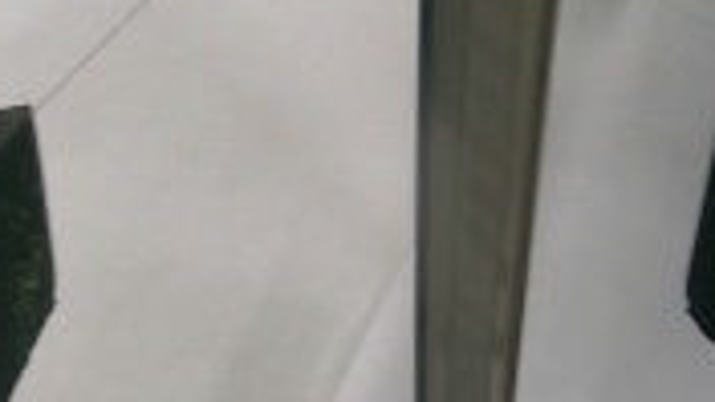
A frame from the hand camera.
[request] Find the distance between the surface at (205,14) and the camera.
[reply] ~236 millimetres
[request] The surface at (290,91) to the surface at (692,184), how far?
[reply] ~114 millimetres
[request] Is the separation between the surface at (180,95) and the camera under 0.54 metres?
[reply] Yes
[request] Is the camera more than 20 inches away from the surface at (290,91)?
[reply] No
